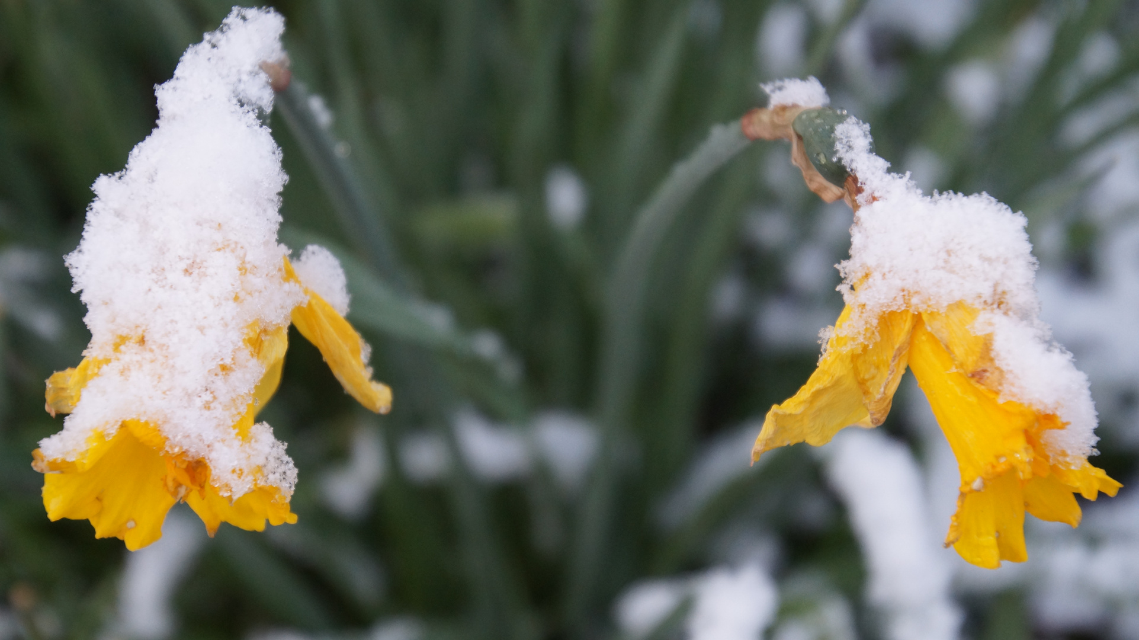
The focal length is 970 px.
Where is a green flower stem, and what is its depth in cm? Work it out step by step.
Position in the image: (629, 354)
Edges: (567, 621), (718, 125)
Span in the image = √((718 - 567)² + (621 - 125)²) = 518 px
Actual span ≈ 7.5 cm
Depth = focal length × actual span / span in the image = 970 × 7.5 / 518 = 14.0 cm
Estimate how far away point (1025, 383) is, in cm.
7.9
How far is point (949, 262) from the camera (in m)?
0.082
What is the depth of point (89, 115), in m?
0.195
